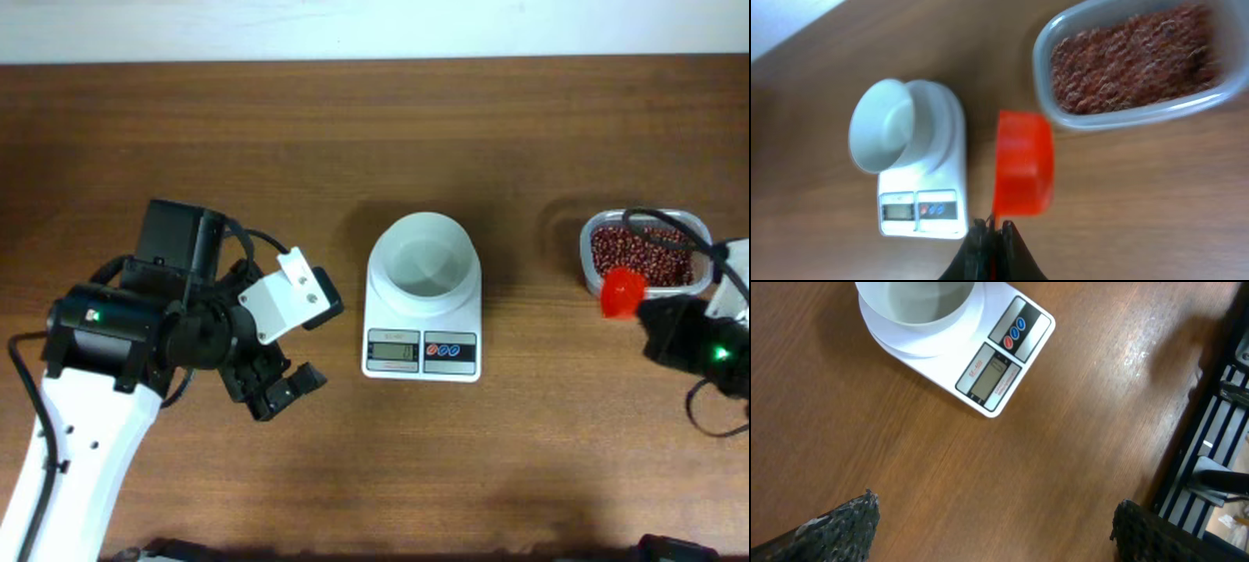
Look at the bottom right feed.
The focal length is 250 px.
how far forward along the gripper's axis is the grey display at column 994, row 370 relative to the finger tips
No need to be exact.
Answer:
around 9 in
